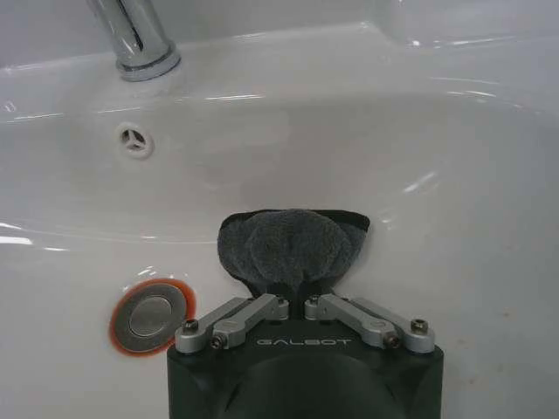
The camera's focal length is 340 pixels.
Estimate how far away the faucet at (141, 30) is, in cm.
23.9
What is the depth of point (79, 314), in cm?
27.4
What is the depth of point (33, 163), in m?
0.278
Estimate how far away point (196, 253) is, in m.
0.281
